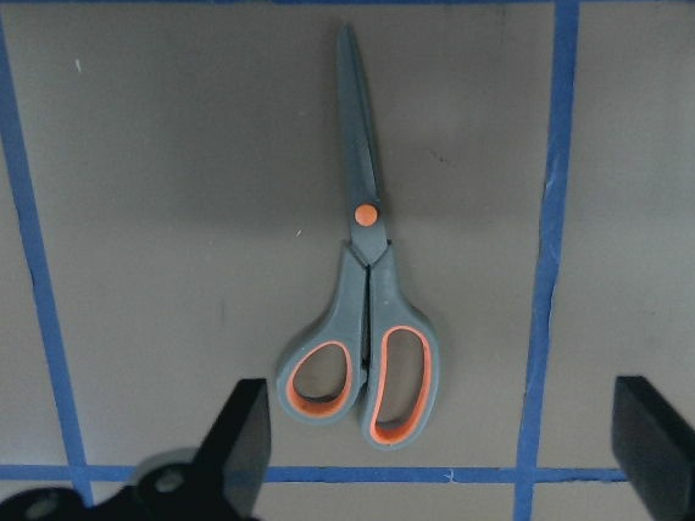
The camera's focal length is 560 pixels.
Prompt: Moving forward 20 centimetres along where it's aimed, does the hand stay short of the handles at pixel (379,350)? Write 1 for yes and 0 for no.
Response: 0

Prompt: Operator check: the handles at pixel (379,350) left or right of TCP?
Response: Left

